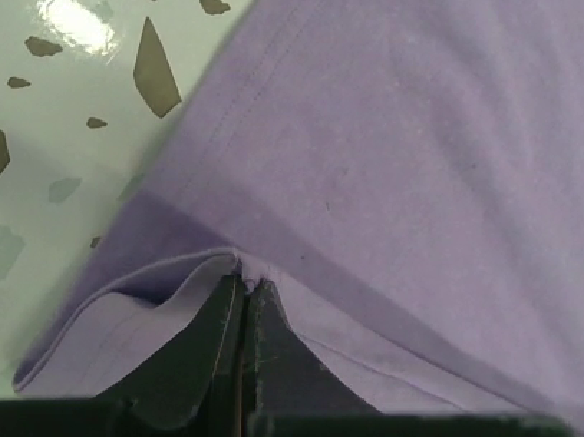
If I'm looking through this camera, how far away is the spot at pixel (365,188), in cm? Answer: approx. 22.6 cm
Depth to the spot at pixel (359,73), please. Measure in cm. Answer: approx. 21.5 cm
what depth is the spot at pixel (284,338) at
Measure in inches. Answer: approx. 3.9 in
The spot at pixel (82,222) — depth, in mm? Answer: approx. 191 mm
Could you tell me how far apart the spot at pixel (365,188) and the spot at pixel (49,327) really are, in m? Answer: approx. 0.129 m
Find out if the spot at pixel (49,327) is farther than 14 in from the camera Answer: no
